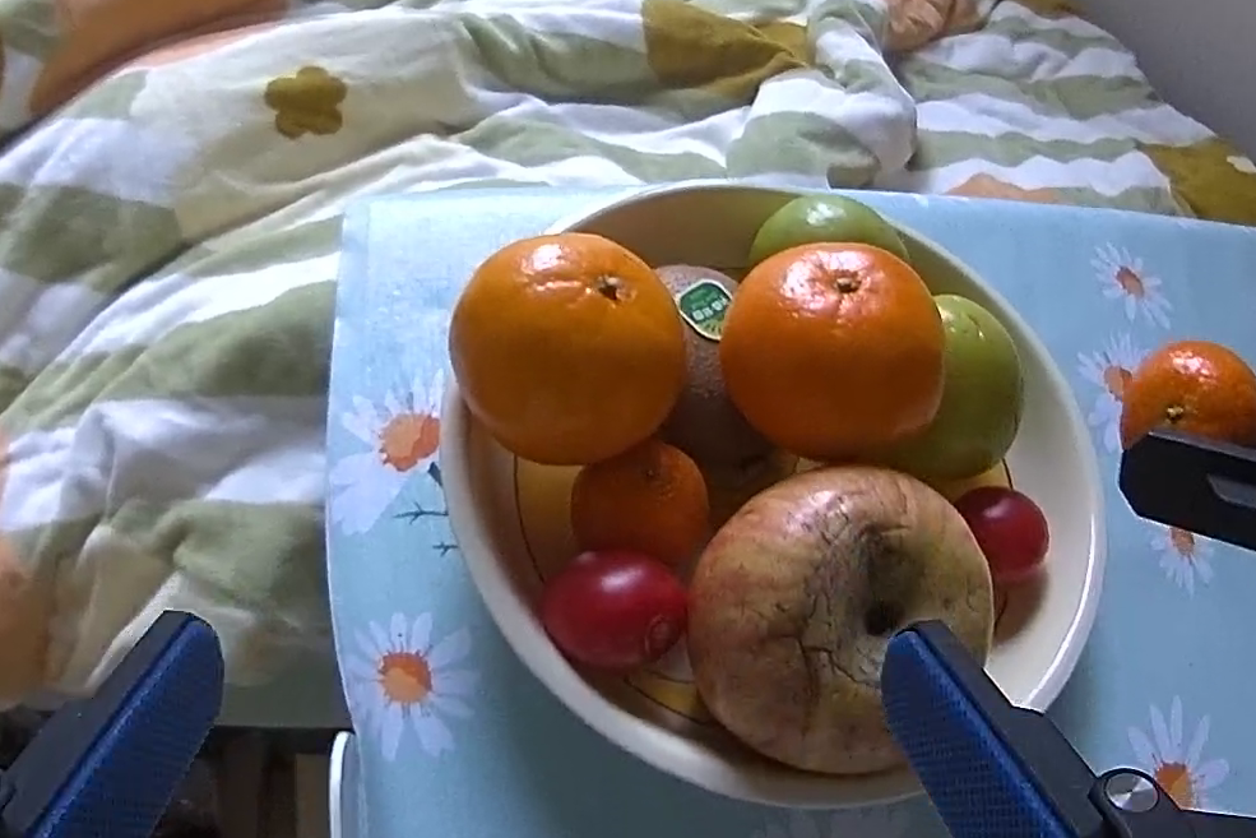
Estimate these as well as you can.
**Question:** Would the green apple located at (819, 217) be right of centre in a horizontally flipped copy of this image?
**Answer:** No

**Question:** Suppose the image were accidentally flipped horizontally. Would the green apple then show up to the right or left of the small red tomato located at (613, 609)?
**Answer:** Left

